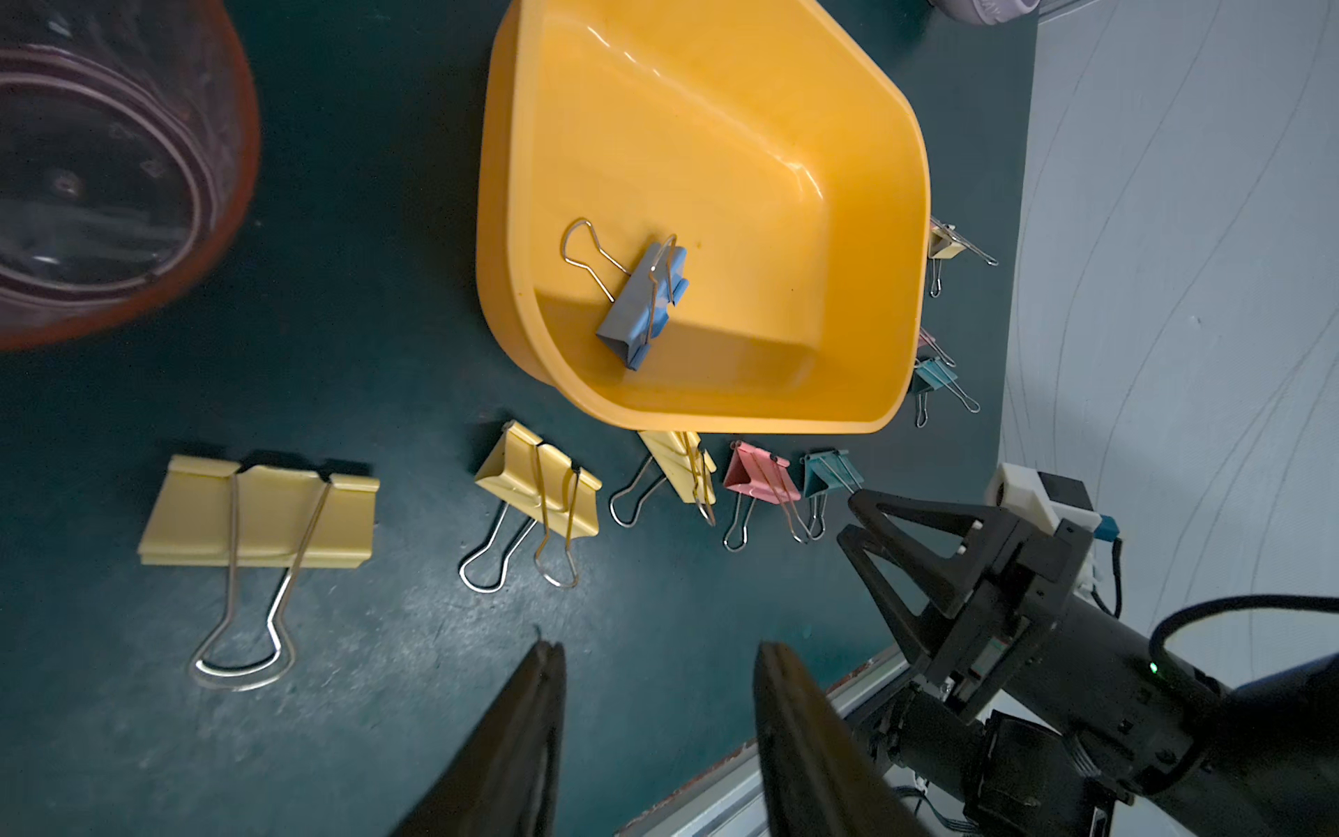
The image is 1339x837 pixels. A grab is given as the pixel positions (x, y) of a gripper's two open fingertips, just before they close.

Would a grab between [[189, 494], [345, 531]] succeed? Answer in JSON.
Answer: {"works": false, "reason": "too_narrow"}

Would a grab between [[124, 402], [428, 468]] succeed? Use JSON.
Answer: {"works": false, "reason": "misses"}

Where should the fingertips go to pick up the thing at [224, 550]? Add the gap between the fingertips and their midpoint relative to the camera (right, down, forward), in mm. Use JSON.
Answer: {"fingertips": [[66, 458], [417, 552]], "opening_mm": 87, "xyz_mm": [-116, 31, 140]}

